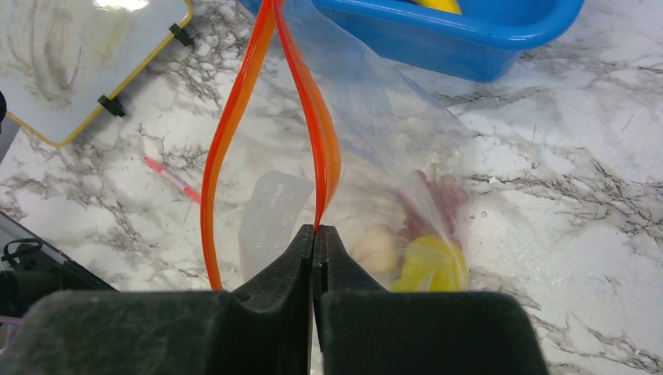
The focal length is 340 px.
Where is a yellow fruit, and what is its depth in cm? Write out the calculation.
Position in the image: (434, 273)
Opposite edges: (403, 263), (464, 263)
Span in the image = 464 - 403 = 61 px
Real span ~ 6.1 cm
Depth = focal length * real span / span in the image = 340 * 6.1 / 61 = 34.0 cm
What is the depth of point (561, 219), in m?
0.330
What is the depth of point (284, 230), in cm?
41.5
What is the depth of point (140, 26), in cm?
47.1
